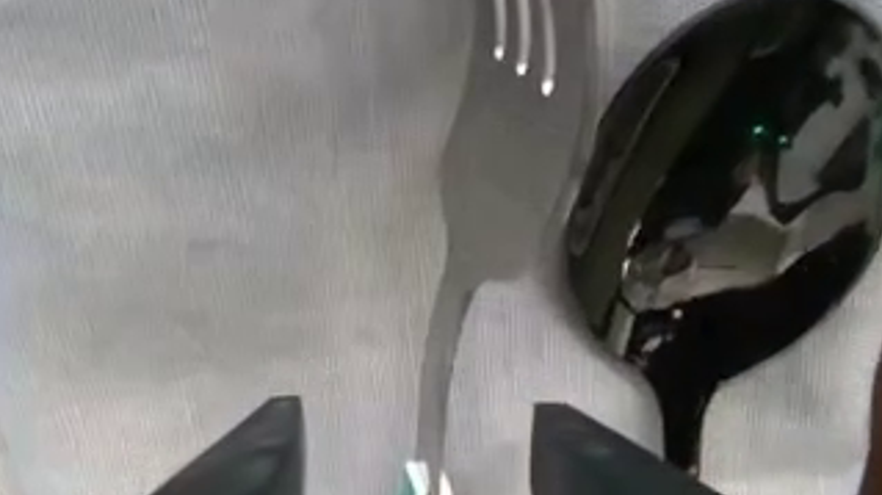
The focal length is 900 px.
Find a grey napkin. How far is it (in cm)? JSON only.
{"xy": [95, 147], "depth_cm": 10.0}
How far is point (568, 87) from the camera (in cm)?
9.8
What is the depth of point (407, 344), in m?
0.113
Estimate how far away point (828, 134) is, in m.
0.098
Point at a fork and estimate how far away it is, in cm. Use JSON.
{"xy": [488, 92], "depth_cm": 9.8}
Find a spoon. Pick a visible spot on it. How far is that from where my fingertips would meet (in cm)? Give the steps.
Where the fingertips would meet: pixel (432, 450), depth: about 11.0 cm
Spoon: pixel (731, 147), depth: about 9.8 cm
Forward = object depth - fingertip depth = 9.8 - 11.0 = -1.2 cm
Right of the fingertips: about 3.2 cm
Down from the fingertips: about -3.5 cm
Distance = sqrt(forward^2 + right^2 + down^2) = sqrt((-1.2)^2 + 3.2^2 + (-3.5)^2) = 4.9 cm
